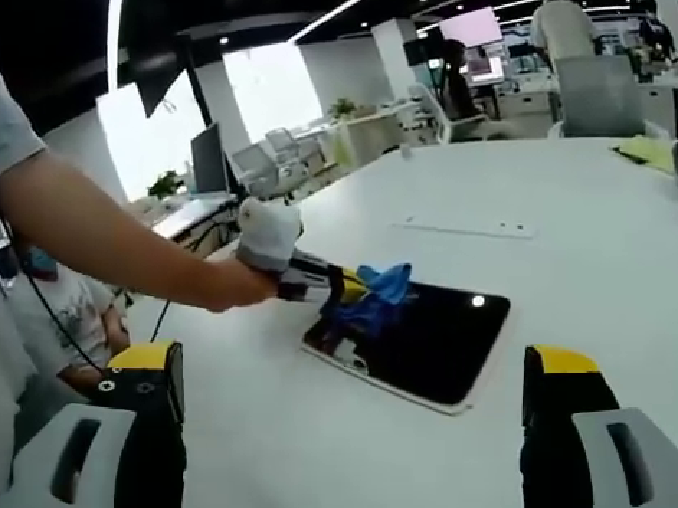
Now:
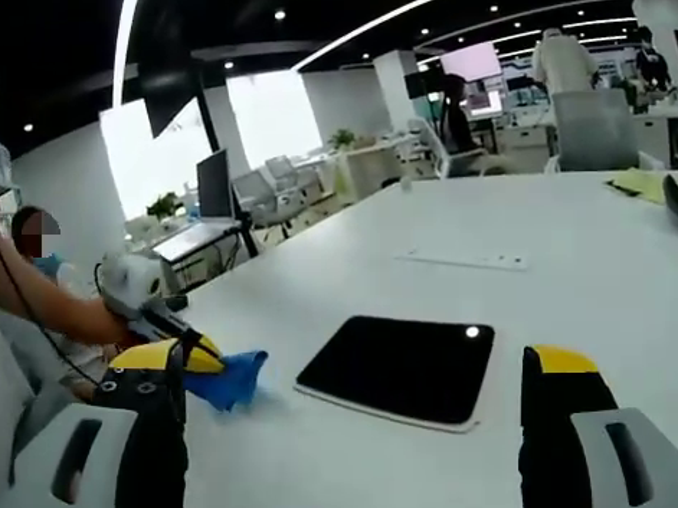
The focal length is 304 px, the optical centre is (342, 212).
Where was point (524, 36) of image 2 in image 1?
[525, 3]
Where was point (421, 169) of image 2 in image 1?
[423, 136]
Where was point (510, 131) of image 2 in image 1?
[512, 97]
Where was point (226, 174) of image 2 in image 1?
[220, 149]
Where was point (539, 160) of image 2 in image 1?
[542, 126]
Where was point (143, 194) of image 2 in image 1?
[143, 176]
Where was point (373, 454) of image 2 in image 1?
[371, 434]
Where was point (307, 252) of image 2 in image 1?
[306, 222]
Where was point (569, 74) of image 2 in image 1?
[571, 39]
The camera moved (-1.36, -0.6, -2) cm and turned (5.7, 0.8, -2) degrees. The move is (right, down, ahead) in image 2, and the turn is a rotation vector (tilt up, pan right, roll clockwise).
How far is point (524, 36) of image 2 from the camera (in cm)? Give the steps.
In image 1: (525, 3)
Lens distortion: too large to triangulate
Depth by eye ≈ 477.7 cm
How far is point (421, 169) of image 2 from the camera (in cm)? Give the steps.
In image 1: (423, 136)
Lens distortion: small
With the camera's turn undone = (423, 136) rotated by (-5.7, -0.8, 2) degrees = (419, 170)
Disparity in x = 419 - 421 = -2 px, too small to triangulate
Depth by eye ≈ 473.5 cm
